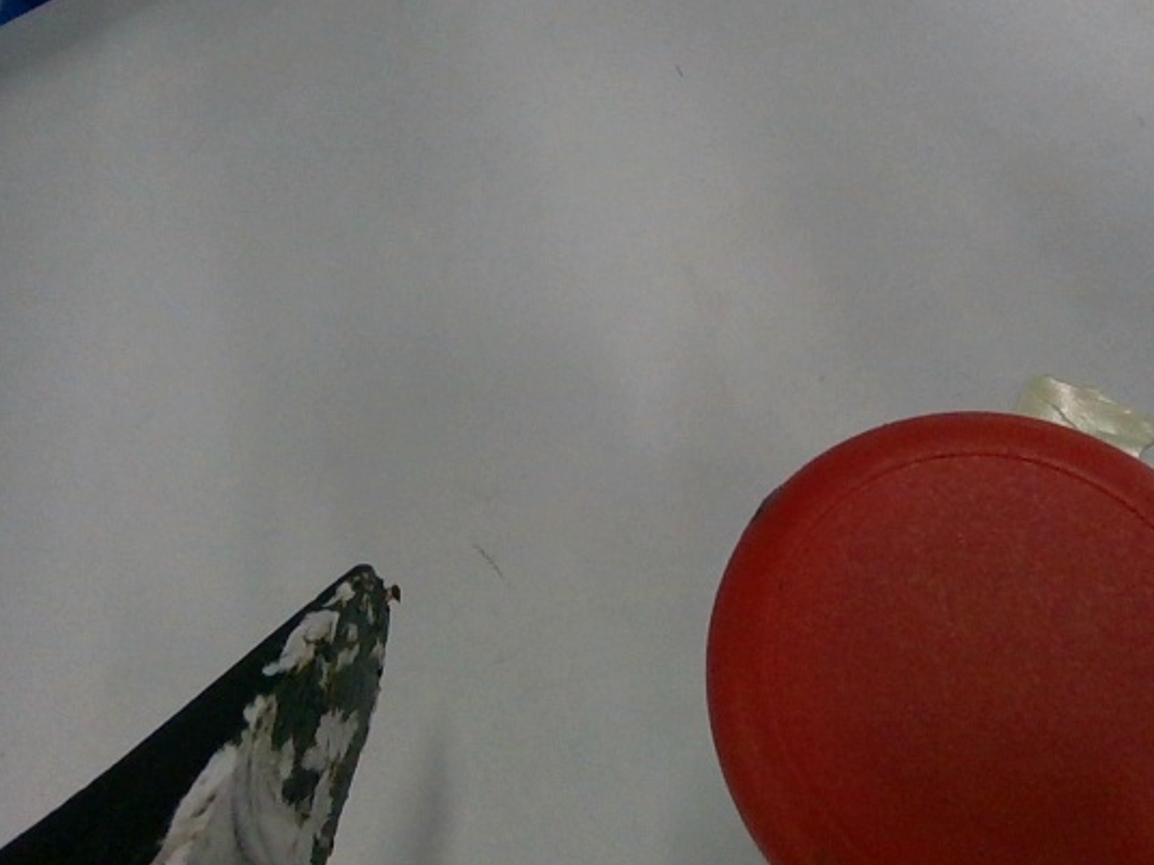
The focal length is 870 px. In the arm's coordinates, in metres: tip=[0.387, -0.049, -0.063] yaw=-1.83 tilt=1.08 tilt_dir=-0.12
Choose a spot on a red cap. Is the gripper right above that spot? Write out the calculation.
Red cap: pixel (1010, 659)
Where the gripper would land: (792, 657)
Error right in the picture ≈ 0.025 m
Error up in the picture ≈ -0.016 m
Picture right, in the arm's axes = (cos(yaw), sin(yaw)) = (cos(-1.83), sin(-1.83)) = (-0.256, -0.967)
Picture up, in the arm's axes = (-sin(yaw), cos(yaw)) = (0.967, -0.256)
Move = error right × picture right + error up × picture up = 0.025 × (-0.256, -0.967) + (-0.016) × (0.967, -0.256) = (-0.022, -0.020) m
New position = tip + move = (0.387, -0.049) + (-0.022, -0.020) = (0.365, -0.069) m
Distance to move = √((-0.022)² + (-0.020)²) = 0.030 m
Lined up (within 0.02 m)? 0.030 ≥ 0.02, so no
